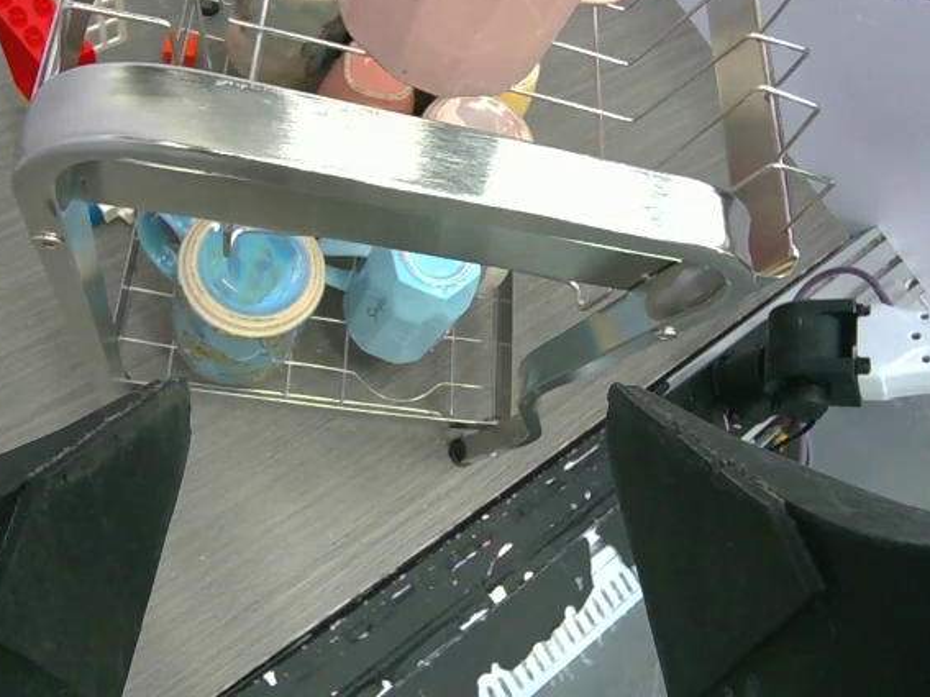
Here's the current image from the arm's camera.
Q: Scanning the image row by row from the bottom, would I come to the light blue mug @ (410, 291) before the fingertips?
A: No.
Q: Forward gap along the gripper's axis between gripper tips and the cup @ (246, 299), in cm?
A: 17.5 centimetres along the approach axis.
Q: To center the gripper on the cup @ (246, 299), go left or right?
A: Left, I think.
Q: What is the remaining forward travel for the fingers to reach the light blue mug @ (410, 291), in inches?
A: 8.2 inches ahead.
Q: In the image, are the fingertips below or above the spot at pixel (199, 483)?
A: The fingertips appear above the spot at pixel (199, 483) in the image.
